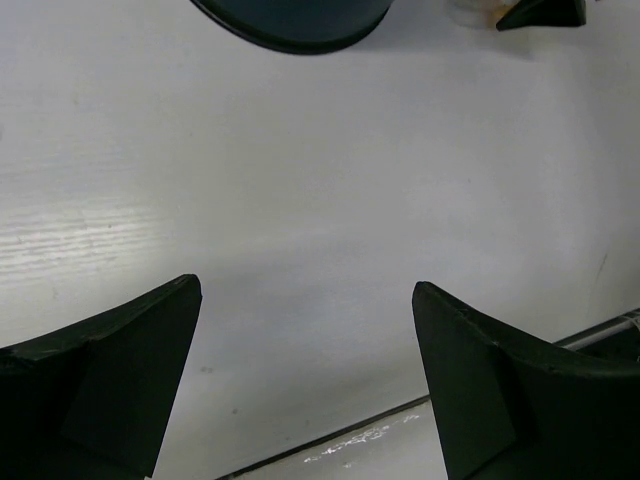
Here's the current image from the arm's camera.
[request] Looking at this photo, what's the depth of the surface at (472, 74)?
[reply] 0.409 m.
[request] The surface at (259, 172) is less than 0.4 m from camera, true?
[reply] Yep.
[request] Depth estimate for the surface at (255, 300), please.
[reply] 0.309 m.
